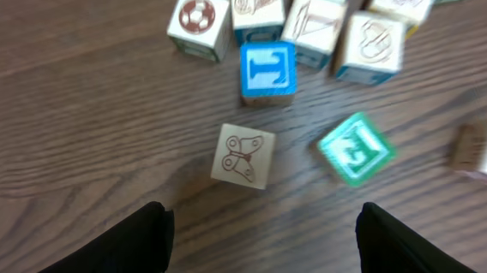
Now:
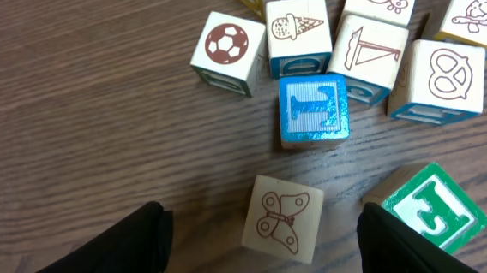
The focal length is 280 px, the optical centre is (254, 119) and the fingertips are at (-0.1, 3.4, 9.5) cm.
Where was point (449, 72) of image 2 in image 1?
[375, 40]
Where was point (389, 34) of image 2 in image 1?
[331, 8]
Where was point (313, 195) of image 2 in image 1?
[266, 138]
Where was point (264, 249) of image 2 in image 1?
[228, 179]
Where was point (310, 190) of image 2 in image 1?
[264, 134]
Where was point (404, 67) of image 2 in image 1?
[343, 36]
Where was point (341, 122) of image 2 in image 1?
[290, 81]
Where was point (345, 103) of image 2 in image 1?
[293, 66]
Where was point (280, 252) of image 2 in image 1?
[240, 181]
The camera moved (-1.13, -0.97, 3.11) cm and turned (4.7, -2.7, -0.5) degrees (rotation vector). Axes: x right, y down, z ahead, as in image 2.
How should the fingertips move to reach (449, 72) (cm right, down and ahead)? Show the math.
In image 1: (375, 40)
Lens distortion: small
Without the rotation = (375, 40) rotated by (-4.7, 2.7, 0.5) degrees = (389, 64)
Shift in x = 389 - 449 = -60 px
Pixels from centre = 389 - 254 = 135 px
Depth = (focal length * move right - pixels from centre * move ahead) / shift = (280 * (-1.13) - 135 * 3.11) / (-60) = (-316.4 - 419.85) / (-60) = -736.25 / (-60) = 12.3 cm
Right of the camera = (x - centre x) * depth / focal length = (449 - 254) * 12.3 / 280 = 8.6 cm
Down from the camera = (y - centre y) * depth / focal length = (72 - 119) * 12.3 / 280 = -2.1 cm
From the fingertips = (right, down, depth) - fingertips = (8.6, -2.1, 12.3) - (-0.1, 3.4, 9.5) = (8.7, -5.5, 2.8) cm
Between the fingers? no
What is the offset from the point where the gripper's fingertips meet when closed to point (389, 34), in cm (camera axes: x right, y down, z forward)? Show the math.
In image 1: (331, 8)
Lens distortion: small
Without the rotation = (331, 8) rotated by (-4.7, 2.7, 0.5) degrees = (344, 33)
Shift in x = 344 - 389 = -45 px
Pixels from centre = 344 - 254 = 90 px
Depth = (focal length * move right - pixels from centre * move ahead) / shift = (280 * (-1.13) - 90 * 3.11) / (-45) = (-316.4 - 279.9) / (-45) = -596.3 / (-45) = 13.3 cm
Right of the camera = (x - centre x) * depth / focal length = (389 - 254) * 13.3 / 280 = 6.4 cm
Down from the camera = (y - centre y) * depth / focal length = (34 - 119) * 13.3 / 280 = -4.0 cm
From the fingertips = (right, down, depth) - fingertips = (6.4, -4.0, 13.3) - (-0.1, 3.4, 9.5) = (6.5, -7.4, 3.8) cm
Between the fingers? no
